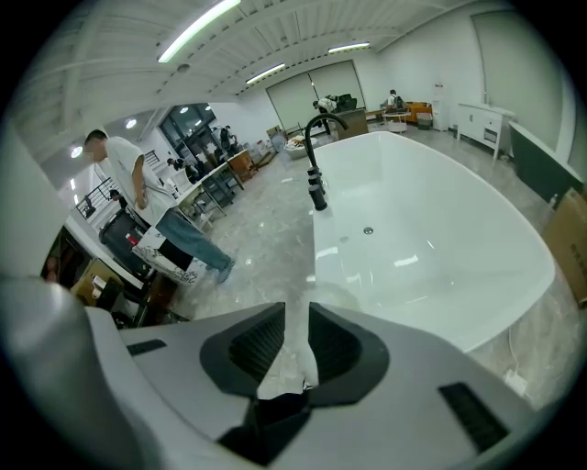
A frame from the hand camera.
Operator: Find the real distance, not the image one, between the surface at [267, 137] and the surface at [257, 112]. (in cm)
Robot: ~109.2 cm.
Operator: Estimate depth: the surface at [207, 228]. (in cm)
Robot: ~240.3 cm.
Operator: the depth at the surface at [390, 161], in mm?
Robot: ~923 mm.
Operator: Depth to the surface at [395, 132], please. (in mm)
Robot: ~2330 mm.
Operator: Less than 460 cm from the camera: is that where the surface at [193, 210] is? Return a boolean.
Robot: True
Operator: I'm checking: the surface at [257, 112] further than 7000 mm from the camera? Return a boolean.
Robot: False
